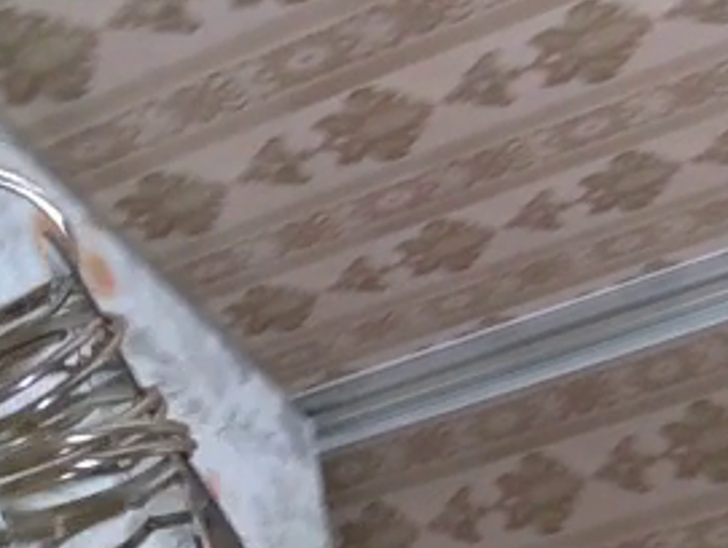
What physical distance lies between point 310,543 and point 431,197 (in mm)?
262

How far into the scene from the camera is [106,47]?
21.80 inches

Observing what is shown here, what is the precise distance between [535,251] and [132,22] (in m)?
0.35

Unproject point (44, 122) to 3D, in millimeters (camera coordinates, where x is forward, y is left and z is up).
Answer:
(588, 176, 83)

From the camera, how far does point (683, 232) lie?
0.78 metres

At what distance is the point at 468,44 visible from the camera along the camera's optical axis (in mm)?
595

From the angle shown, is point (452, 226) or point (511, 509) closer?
point (452, 226)

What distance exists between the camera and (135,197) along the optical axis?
65.1 centimetres

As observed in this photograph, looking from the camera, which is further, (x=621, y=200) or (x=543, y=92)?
(x=621, y=200)

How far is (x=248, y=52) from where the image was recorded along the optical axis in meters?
0.57

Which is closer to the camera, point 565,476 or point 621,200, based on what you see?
point 621,200

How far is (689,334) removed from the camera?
2.690 ft

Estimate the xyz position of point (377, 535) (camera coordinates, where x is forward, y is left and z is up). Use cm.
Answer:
(83.4, -1.1, -21.1)

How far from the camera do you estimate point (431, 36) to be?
58.4cm

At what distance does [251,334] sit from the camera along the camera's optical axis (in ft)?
2.62

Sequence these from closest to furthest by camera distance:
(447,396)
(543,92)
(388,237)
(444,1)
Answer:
(444,1)
(543,92)
(388,237)
(447,396)

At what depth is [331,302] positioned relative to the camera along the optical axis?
2.567 ft

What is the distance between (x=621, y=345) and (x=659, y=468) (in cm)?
10.6

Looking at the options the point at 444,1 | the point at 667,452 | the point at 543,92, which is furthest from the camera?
the point at 667,452

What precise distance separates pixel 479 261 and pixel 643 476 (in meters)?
0.20

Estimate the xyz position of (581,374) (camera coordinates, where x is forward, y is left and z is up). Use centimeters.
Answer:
(83.8, -17.6, -8.2)

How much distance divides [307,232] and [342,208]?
0.106 ft

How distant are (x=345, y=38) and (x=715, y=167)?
0.976ft
